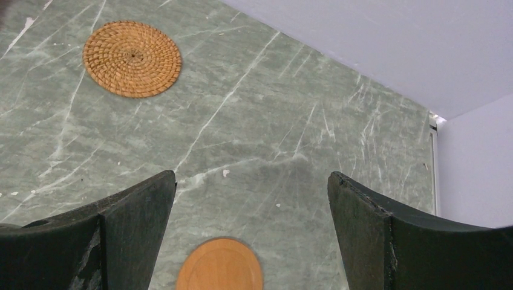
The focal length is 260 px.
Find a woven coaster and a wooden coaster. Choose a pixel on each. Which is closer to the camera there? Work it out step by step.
Woven coaster: pixel (130, 55), depth ≈ 31.5 cm
Wooden coaster: pixel (221, 265), depth ≈ 27.6 cm
Compare the depths: 27.6 < 31.5
Closer: wooden coaster
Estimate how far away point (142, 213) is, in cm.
10.9
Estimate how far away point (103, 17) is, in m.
0.322
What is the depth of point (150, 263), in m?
0.116
